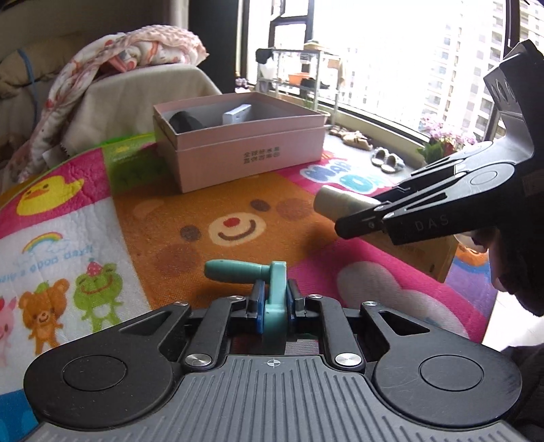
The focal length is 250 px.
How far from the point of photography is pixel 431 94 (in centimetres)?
174.1

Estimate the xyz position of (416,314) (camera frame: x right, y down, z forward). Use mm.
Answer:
(106, 67, 158)

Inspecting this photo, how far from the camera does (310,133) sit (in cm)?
31.9

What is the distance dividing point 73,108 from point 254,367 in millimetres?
582

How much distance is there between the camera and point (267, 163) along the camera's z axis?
30.7 cm

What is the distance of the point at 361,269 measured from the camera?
19.5cm

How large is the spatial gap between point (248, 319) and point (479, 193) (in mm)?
114

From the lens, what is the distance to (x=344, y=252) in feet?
0.690

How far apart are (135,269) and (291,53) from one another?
2.607 meters

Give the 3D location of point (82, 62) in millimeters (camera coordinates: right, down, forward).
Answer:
(-434, -369, 368)

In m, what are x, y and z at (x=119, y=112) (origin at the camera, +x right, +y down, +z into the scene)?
(-0.301, -0.220, 0.403)

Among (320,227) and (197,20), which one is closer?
(320,227)

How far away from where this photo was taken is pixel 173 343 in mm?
72

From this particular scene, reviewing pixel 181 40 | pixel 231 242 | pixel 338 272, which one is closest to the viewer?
pixel 338 272

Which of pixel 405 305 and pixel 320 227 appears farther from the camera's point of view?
pixel 320 227

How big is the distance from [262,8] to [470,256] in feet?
12.152

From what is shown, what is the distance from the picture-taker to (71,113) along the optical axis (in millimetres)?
372

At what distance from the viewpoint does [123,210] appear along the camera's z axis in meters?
0.240

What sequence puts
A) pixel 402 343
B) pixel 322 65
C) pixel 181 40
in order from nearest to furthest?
pixel 402 343 → pixel 181 40 → pixel 322 65

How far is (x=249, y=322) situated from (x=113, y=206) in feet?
0.772

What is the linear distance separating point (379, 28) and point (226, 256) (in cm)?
264.7

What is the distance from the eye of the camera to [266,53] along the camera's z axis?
2253 mm

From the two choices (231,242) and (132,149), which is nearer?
(231,242)
